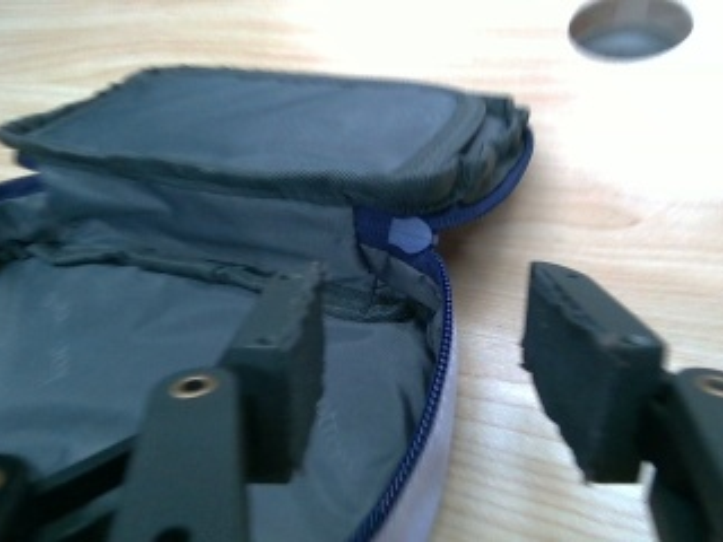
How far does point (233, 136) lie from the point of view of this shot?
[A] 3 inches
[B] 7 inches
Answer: [B]
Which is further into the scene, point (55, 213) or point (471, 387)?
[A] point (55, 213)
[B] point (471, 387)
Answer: [A]
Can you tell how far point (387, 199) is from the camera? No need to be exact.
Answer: 5 inches
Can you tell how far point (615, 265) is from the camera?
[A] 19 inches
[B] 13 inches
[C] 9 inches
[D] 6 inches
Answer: [D]
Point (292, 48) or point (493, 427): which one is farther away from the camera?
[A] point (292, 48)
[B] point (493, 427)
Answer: [A]
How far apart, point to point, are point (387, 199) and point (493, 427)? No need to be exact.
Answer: 3 inches
